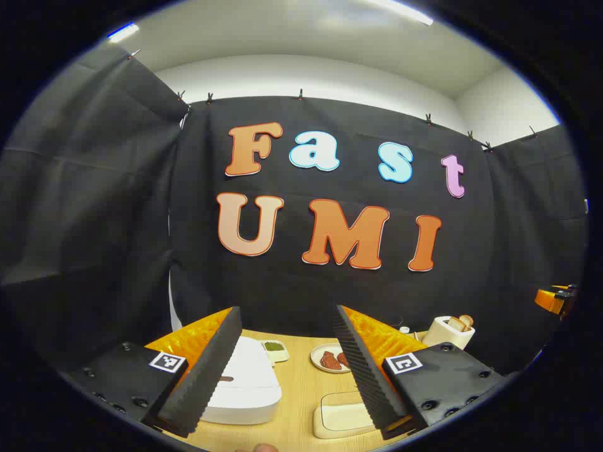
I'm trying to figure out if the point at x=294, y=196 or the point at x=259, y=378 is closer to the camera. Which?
point at x=259, y=378
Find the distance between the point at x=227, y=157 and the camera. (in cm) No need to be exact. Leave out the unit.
92
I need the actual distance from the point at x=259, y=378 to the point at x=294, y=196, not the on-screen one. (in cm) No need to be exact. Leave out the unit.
80
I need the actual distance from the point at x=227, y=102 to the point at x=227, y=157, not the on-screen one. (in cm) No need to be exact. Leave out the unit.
45
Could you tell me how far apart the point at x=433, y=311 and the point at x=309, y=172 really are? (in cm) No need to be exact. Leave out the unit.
108
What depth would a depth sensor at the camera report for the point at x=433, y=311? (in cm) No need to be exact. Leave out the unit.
85
